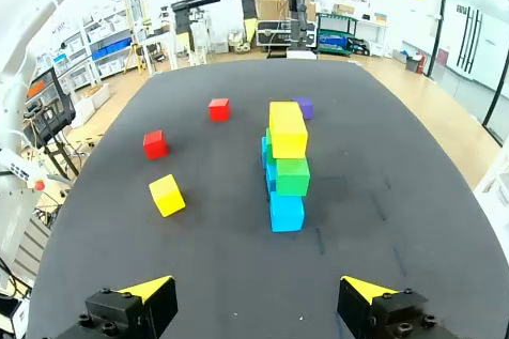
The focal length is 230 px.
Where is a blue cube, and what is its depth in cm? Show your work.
Position in the image: (286, 207)
Opposite edges: (271, 212), (304, 212)
Size in pixels = 304 − 271 = 33 px
Real size ≈ 3.2 cm
Distance from the camera = focal length × real size ÷ size in pixels = 230 × 3.2 ÷ 33 = 22.3 cm
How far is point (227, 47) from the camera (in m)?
3.190
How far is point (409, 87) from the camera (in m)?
2.388
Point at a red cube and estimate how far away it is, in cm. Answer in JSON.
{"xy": [155, 144], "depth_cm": 29.6}
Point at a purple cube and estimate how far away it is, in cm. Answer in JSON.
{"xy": [305, 102], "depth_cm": 34.9}
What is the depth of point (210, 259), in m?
0.213
